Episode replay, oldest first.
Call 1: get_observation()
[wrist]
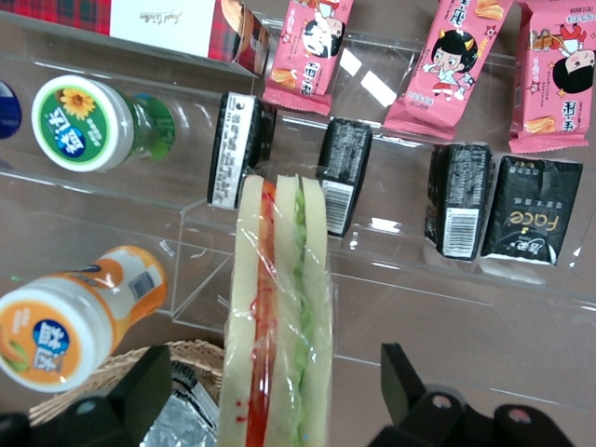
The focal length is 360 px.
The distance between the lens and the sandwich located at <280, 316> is seventeen centimetres.
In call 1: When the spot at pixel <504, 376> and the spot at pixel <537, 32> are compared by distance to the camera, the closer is the spot at pixel <537, 32>.
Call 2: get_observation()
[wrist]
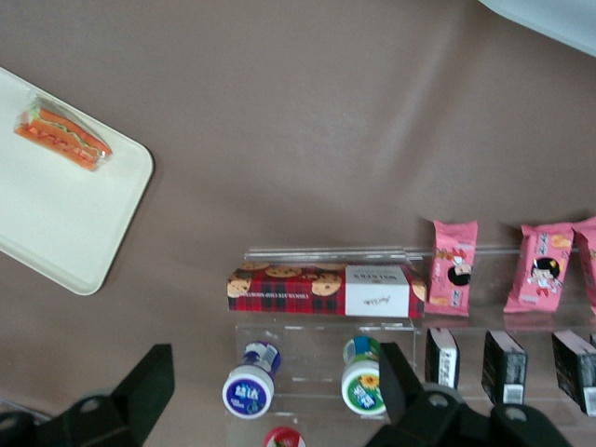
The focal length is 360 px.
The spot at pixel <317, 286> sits forty-three centimetres from the camera.
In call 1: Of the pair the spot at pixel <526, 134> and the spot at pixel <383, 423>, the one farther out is the spot at pixel <383, 423>.
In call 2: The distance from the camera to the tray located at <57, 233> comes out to fifty-seven centimetres.
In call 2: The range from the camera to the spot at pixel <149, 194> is fifty-five centimetres.
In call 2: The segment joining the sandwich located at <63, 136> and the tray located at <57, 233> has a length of eighteen centimetres.
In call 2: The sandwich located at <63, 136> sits forty-eight centimetres from the camera.
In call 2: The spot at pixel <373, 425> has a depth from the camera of forty-five centimetres.
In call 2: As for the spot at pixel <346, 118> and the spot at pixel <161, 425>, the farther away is the spot at pixel <161, 425>.
